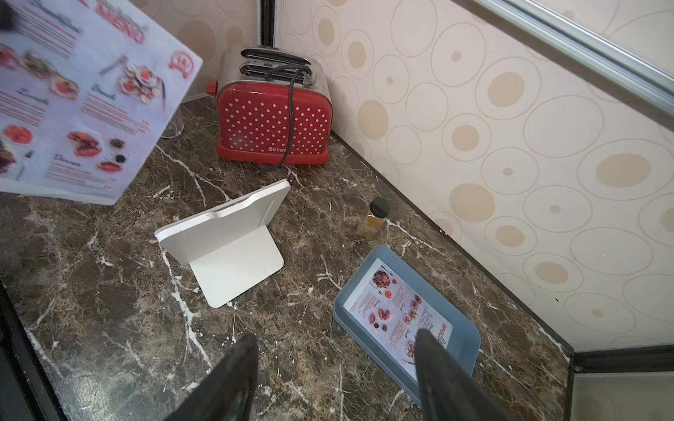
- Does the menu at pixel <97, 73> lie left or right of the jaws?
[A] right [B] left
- B
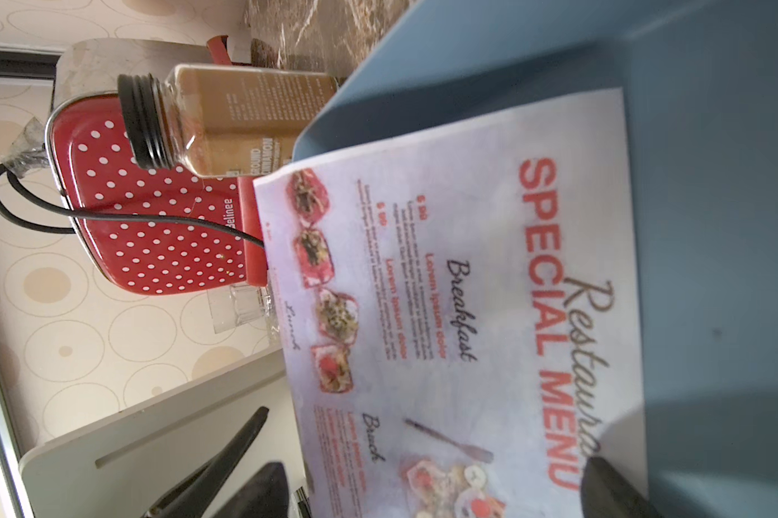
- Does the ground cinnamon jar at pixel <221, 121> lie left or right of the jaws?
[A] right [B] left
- B
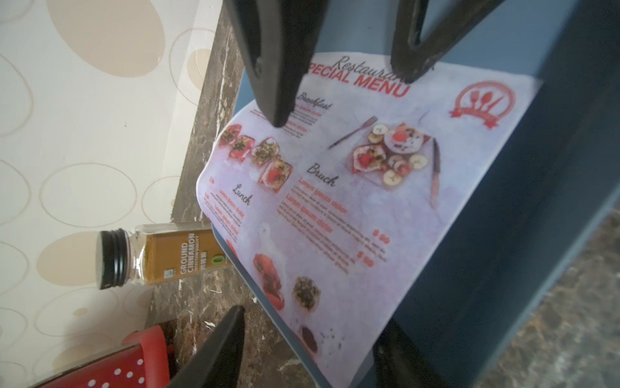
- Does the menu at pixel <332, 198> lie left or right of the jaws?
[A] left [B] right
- B
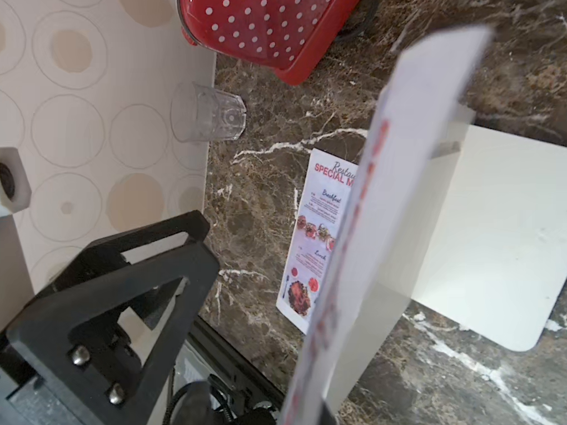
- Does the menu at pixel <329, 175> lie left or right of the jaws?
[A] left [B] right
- B
